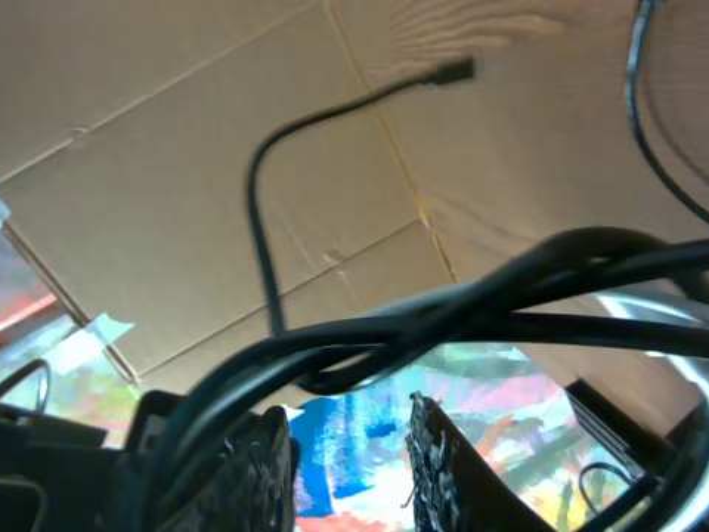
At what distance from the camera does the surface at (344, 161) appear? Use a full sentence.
The z-distance from the camera to the surface at (344, 161) is 80.3 cm.
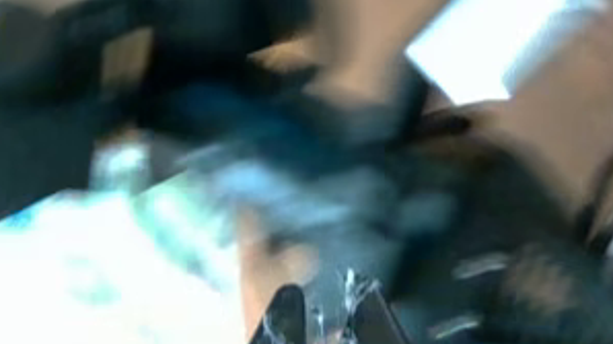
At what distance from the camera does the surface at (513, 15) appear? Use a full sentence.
The z-distance from the camera to the surface at (513, 15) is 17.5 cm.
